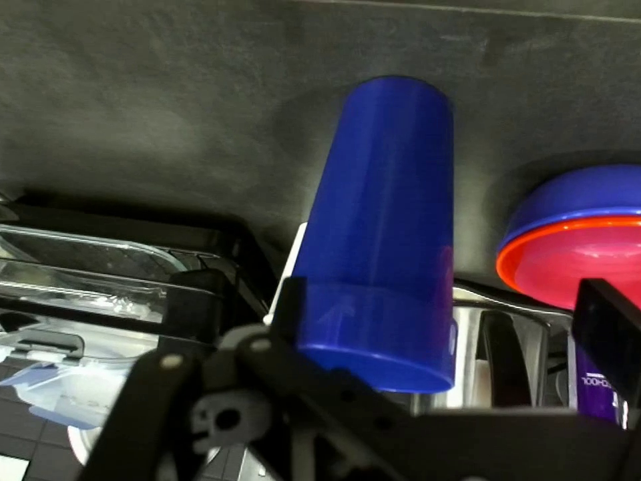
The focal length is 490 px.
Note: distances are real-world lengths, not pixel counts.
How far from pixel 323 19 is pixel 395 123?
5.9cm

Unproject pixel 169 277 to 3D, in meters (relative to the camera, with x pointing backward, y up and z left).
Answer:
(-0.433, -0.032, 0.130)

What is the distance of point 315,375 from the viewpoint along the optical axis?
98 millimetres

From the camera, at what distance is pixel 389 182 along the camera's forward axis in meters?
0.21

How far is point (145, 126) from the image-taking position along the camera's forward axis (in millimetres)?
350

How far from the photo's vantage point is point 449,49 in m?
0.23

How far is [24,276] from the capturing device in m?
0.45

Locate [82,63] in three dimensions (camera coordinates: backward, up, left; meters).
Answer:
(-0.301, 0.105, 0.141)

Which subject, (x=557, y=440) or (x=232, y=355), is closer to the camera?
(x=557, y=440)

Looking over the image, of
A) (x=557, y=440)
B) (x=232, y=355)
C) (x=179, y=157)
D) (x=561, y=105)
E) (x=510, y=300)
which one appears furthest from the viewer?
(x=510, y=300)

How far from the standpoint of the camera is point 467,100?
0.25 meters

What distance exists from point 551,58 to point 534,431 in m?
0.18

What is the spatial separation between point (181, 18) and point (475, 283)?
354 millimetres

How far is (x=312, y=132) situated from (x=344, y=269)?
152 mm

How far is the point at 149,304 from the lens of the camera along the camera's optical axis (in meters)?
0.43

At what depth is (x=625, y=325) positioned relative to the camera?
0.13 meters

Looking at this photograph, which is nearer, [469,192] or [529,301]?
[469,192]

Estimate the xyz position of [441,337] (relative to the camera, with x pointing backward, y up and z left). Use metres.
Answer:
(-0.178, -0.036, -0.045)

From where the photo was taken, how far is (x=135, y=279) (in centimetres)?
42.5

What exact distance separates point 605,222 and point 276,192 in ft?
0.79

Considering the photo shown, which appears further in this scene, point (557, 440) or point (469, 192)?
point (469, 192)

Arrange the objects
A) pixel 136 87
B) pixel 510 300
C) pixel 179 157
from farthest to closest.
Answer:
pixel 510 300, pixel 179 157, pixel 136 87

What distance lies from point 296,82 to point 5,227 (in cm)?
33.9
